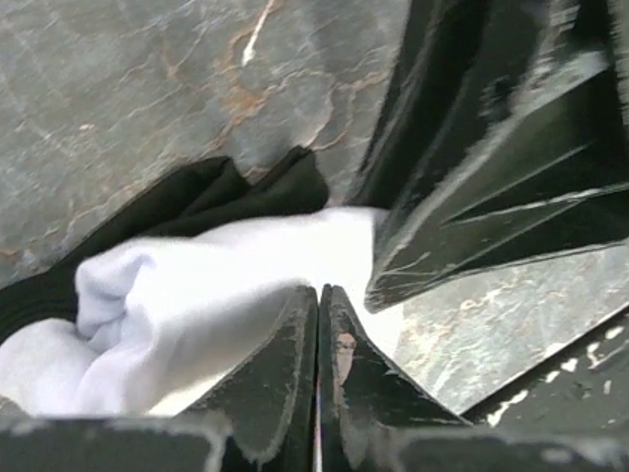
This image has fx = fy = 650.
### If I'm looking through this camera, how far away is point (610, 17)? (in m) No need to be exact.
About 0.11 metres.

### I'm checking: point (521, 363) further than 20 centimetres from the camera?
yes

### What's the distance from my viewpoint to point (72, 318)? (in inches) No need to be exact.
It's about 6 inches away.

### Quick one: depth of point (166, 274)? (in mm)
It's about 131 millimetres away.

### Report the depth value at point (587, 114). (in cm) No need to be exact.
It's 15 centimetres away.

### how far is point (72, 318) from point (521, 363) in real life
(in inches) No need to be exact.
Estimated: 7 inches.

